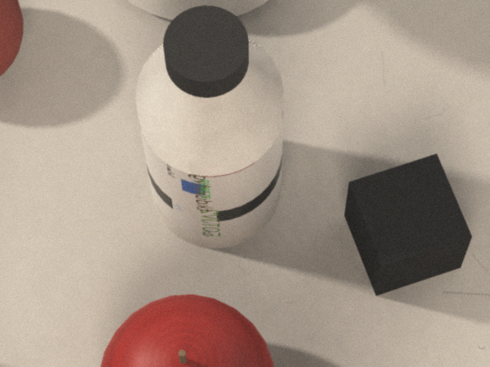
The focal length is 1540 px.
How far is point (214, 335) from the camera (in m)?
0.578
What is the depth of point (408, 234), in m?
0.616
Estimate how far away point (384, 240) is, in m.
0.615
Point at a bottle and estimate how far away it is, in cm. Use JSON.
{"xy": [212, 129], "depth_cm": 55.9}
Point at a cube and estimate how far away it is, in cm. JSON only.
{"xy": [406, 224], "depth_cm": 61.8}
